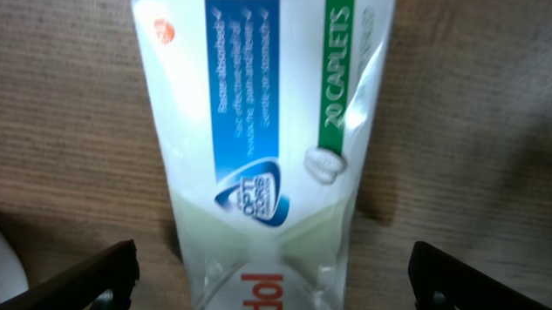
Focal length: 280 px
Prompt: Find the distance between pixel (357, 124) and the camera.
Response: 6.1 cm

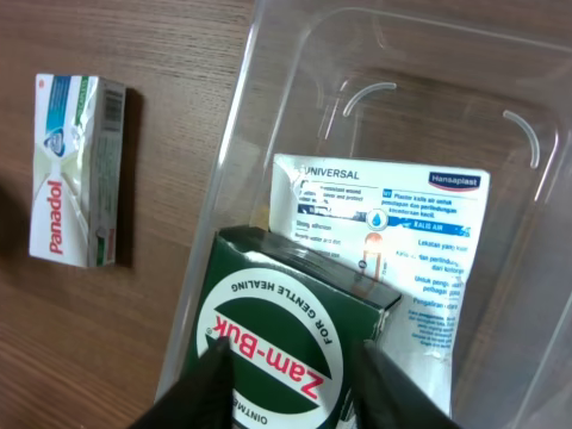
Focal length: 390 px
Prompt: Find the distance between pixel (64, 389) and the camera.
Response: 30.2 cm

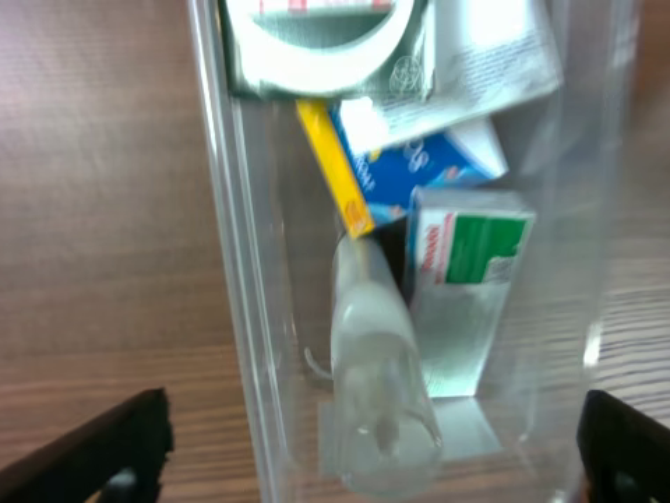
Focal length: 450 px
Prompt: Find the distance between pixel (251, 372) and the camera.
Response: 27.2 cm

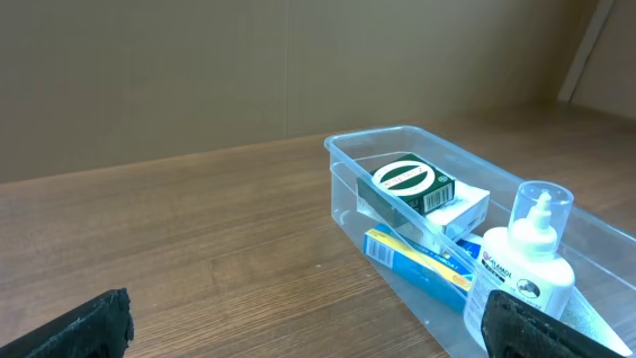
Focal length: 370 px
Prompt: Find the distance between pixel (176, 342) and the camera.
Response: 28.9 cm

